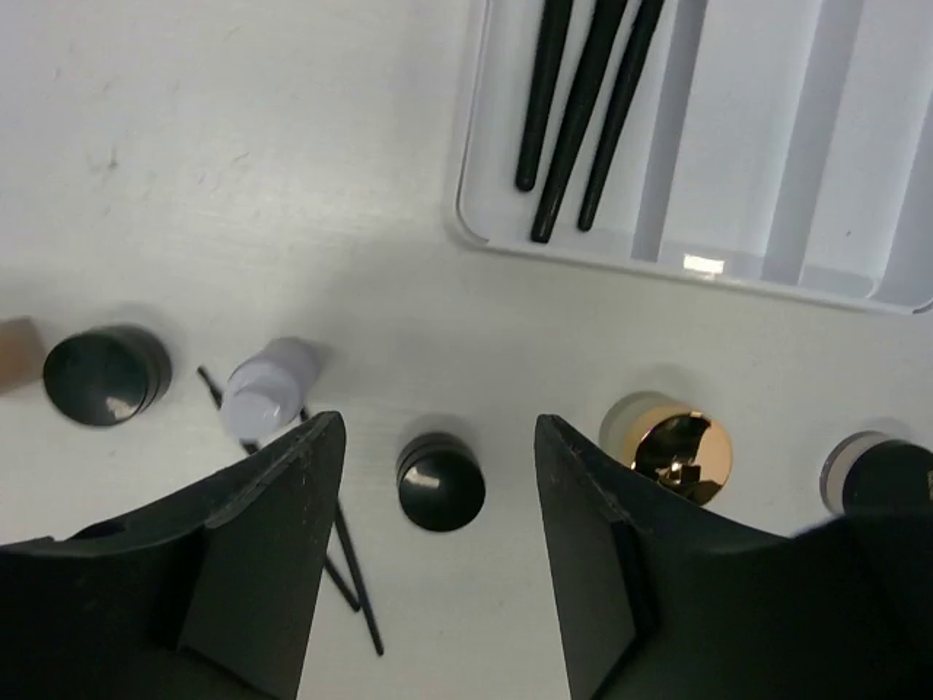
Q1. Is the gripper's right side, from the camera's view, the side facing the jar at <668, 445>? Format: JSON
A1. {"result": "yes"}

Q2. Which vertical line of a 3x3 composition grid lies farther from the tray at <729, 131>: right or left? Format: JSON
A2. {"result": "left"}

